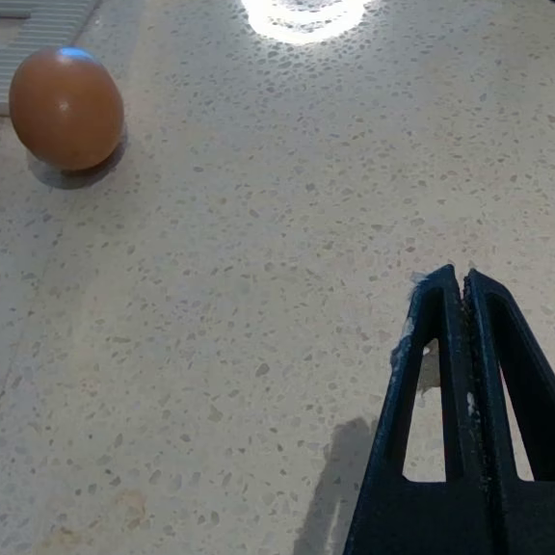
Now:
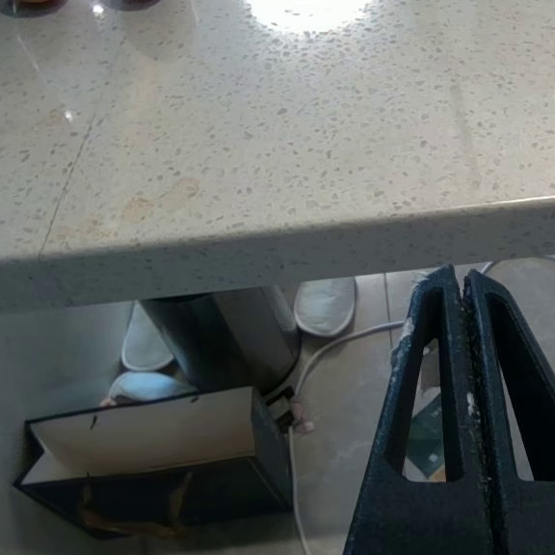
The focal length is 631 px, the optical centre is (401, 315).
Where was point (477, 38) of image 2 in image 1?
[523, 244]
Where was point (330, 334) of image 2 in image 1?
hidden
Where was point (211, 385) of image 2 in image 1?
hidden
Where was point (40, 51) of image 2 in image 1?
out of view
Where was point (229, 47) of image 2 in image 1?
[195, 254]
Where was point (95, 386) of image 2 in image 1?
hidden
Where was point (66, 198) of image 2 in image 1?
out of view
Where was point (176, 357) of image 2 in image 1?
hidden
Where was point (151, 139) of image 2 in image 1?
[84, 415]
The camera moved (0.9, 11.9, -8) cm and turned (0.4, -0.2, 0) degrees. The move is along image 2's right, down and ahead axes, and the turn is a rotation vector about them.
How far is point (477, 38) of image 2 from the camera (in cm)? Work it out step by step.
Same point in image 1: (523, 244)
Lens distortion: small
With the camera's turn undone = (523, 244) rotated by (-0.4, 0.2, 0) degrees = (525, 248)
Disparity in y = 248 - 38 = 210 px
Pixels from centre = 248 - 315 = -67 px
Depth = (focal length * move down - pixels from centre * move ahead) / disparity = (631 * 11.9 - (-67) * (-8)) / 210 = (7508.9 - 536) / 210 = 6972.9 / 210 = 33.2 cm
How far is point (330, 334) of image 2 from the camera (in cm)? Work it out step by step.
Same point in image 1: hidden, so can't triangulate
Estimated depth: about 120.6 cm
